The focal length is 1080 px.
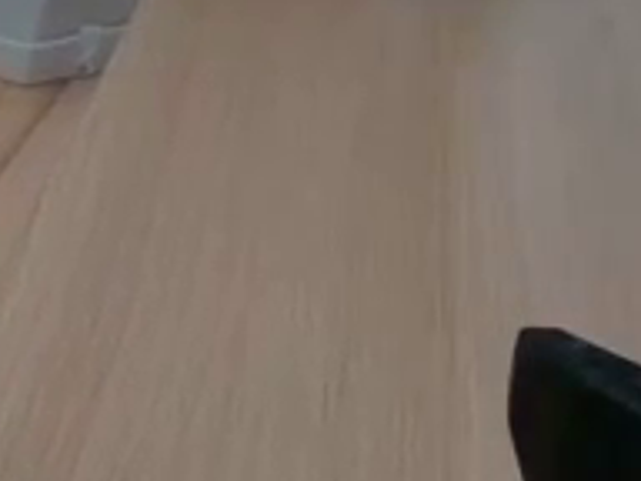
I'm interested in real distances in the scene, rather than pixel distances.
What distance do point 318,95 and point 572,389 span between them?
21.2 cm

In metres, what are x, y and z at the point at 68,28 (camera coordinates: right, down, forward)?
(-0.134, -0.113, 0.559)

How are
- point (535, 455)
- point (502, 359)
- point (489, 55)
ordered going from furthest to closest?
point (489, 55), point (502, 359), point (535, 455)

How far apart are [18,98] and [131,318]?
372 millimetres

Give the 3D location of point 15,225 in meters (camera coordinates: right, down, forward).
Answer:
(-0.136, -0.007, 0.466)

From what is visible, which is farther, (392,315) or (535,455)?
(392,315)

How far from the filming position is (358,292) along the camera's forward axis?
233mm

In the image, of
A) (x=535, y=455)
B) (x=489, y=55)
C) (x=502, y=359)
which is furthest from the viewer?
(x=489, y=55)

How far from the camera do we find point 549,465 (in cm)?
10.3

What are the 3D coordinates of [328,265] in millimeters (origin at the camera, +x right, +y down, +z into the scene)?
(1, 5, 239)

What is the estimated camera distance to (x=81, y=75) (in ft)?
1.899

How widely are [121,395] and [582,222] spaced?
12.4 centimetres

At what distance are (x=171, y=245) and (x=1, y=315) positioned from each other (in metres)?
0.043

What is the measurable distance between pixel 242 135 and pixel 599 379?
19.1cm

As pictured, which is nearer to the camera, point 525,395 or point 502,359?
point 525,395

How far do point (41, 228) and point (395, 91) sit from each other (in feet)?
0.386

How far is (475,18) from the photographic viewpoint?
0.353m

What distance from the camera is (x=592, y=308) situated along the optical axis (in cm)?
24.0

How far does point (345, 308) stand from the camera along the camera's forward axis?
8.96 inches

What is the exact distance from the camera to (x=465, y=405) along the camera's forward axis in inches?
8.24

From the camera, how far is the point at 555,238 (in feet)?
0.852

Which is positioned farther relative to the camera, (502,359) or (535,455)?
(502,359)

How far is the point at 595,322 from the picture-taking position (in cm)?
23.5
